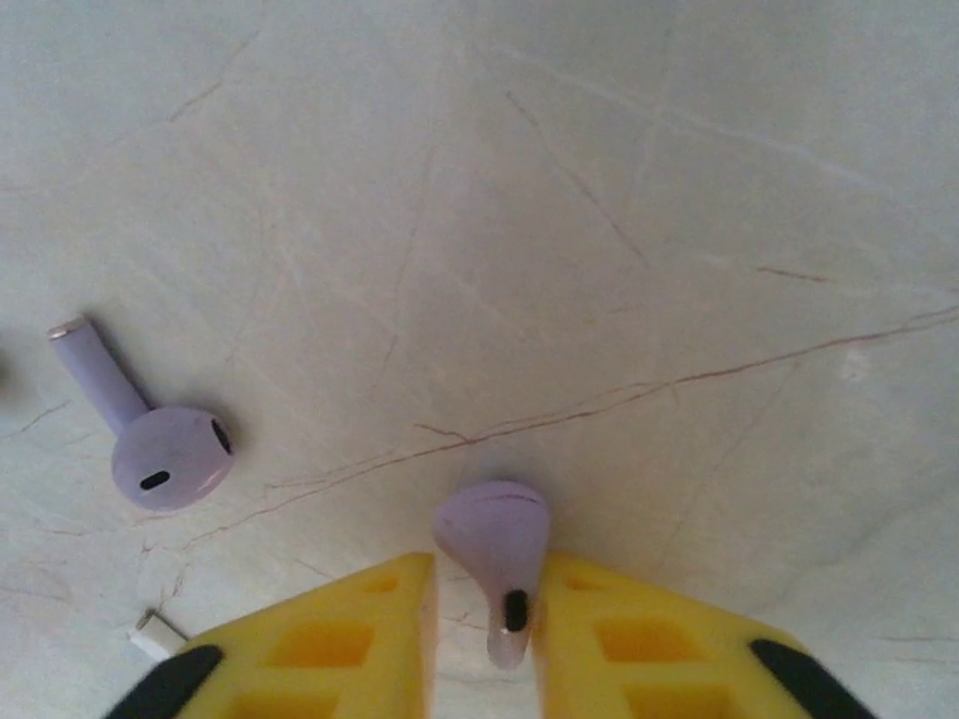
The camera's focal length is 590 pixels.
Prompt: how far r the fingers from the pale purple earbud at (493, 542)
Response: Around 1.6cm, I'd say.

